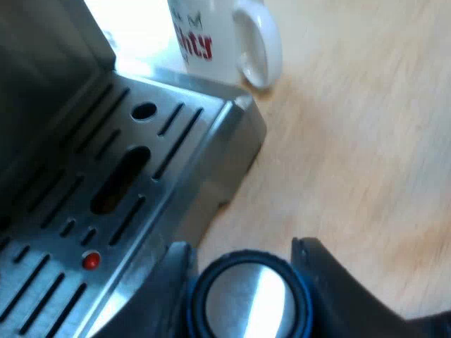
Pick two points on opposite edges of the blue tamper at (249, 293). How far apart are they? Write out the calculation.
Real span ≈ 2.5 cm
Endpoints: (192, 293), (311, 293)
Span in pixels = 311 - 192 = 119 px
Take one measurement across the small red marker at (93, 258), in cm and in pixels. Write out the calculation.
Real span ≈ 1.0 cm
Endpoints: (85, 267), (98, 254)
Span in pixels = √((98 - 85)² + (267 - 254)²) = 18 px
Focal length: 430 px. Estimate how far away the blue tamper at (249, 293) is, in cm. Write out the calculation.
Depth = focal length × real span / span in pixels = 430 × 2.5 / 119 = 9.0 cm
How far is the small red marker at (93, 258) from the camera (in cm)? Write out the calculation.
Depth = focal length × real span / span in pixels = 430 × 1.0 / 18 = 23.9 cm
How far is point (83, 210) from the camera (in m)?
0.27
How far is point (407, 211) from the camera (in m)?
0.30
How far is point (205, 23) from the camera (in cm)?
34.1
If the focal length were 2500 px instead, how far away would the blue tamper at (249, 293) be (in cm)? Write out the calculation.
Depth = focal length × real span / span in pixels = 2500 × 2.5 / 119 = 52.5 cm
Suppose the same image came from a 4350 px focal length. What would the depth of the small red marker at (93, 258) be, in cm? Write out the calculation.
Depth = focal length × real span / span in pixels = 4350 × 1.0 / 18 = 241.7 cm
